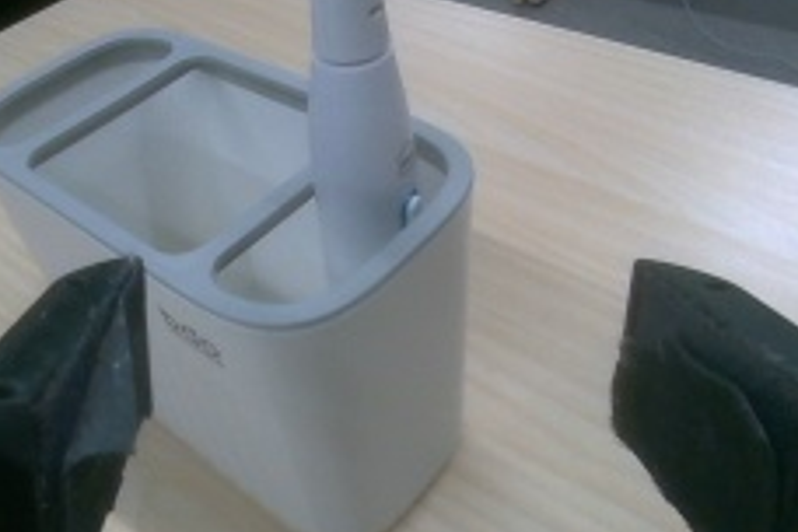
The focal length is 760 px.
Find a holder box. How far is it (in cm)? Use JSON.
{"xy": [141, 145], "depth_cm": 25.0}
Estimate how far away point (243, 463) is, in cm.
22.7
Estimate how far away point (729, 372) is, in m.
0.08
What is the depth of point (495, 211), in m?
0.34
